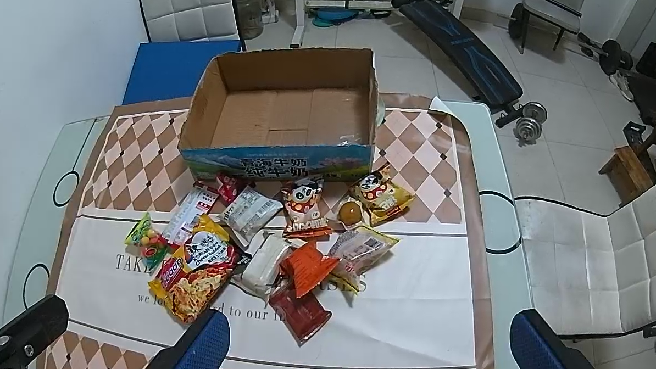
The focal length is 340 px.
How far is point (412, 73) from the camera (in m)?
1.95
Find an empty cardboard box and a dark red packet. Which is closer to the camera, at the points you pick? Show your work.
Empty cardboard box: at (196, 106), depth ≈ 59.6 cm
Dark red packet: at (304, 314), depth ≈ 51.9 cm
Compare the depths: 51.9 < 59.6
Answer: dark red packet
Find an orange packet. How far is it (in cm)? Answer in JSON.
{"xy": [309, 268], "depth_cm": 51.0}
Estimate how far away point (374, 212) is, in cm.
61.5
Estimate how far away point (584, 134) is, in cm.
185.9
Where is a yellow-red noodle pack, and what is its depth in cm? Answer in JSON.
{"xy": [196, 281], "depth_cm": 50.3}
